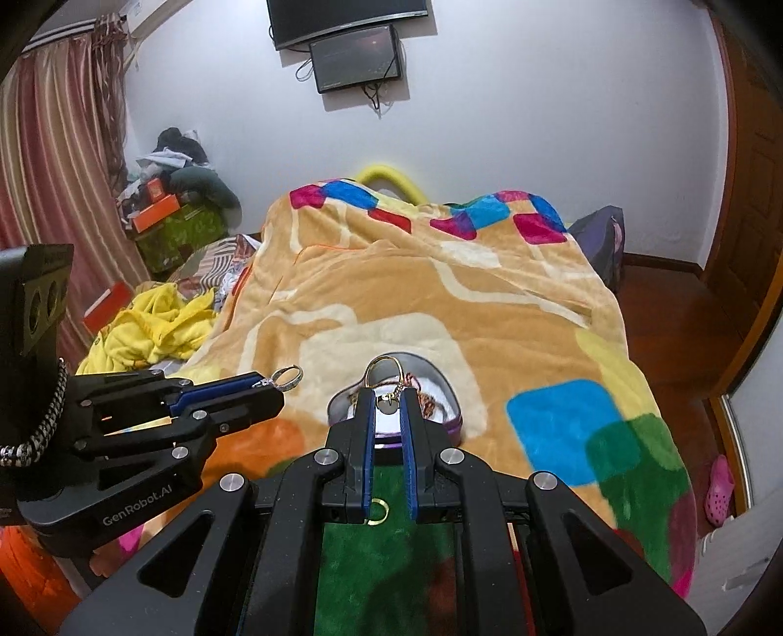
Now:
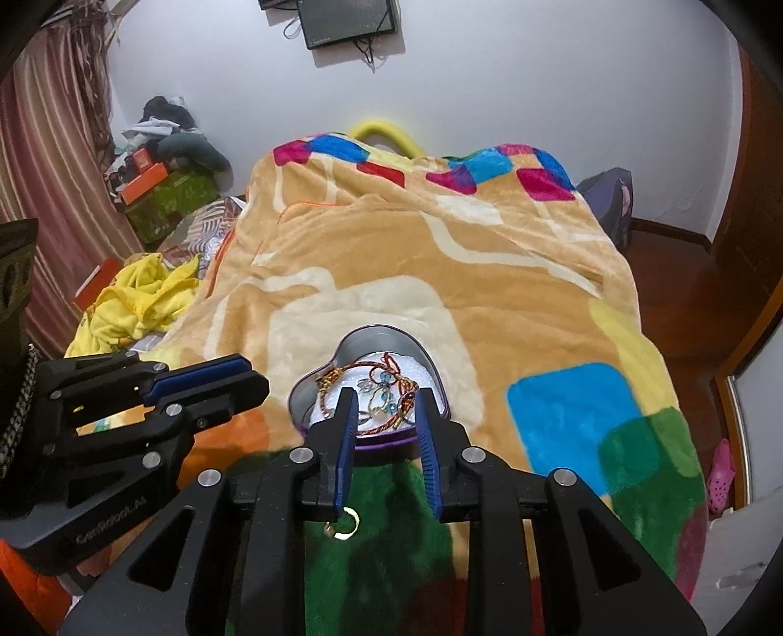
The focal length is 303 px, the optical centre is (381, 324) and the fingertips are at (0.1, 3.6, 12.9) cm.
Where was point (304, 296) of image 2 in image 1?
[328, 328]
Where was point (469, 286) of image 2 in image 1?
[472, 321]
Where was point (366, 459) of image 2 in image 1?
[392, 458]
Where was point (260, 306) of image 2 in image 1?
[289, 335]
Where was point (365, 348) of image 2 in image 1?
[390, 370]
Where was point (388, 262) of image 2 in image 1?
[404, 301]
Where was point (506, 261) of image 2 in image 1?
[503, 300]
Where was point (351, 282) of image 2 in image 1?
[371, 317]
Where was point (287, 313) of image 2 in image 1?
[314, 343]
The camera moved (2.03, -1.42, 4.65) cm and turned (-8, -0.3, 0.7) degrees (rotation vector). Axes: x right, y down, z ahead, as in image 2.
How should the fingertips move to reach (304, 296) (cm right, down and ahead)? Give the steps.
Same point in image 1: (328, 328)
Lens distortion: too large to triangulate
Depth ≈ 30.4 cm
Right of the camera ≈ -8.0 cm
Down from the camera ≈ -2.9 cm
Offset = (right, down, depth) - fingertips = (-8.0, -2.9, 30.4) - (0.1, 3.6, 12.9) = (-8.1, -6.5, 17.5) cm
Is that point where the fingertips would close? no
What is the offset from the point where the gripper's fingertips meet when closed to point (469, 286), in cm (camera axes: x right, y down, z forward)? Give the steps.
Same point in image 1: (472, 321)
Lens distortion: small
Corrected for the turn = (472, 321) rotated by (8, 0.3, -0.7) degrees = (474, 277)
Disparity in y = 277 - 286 = -9 px, too small to triangulate
Depth ≈ 27.2 cm
Right of the camera ≈ 8.2 cm
Down from the camera ≈ -3.5 cm
Offset = (right, down, depth) - fingertips = (8.2, -3.5, 27.2) - (0.1, 3.6, 12.9) = (8.1, -7.1, 14.3) cm
Is that point where the fingertips would close? no
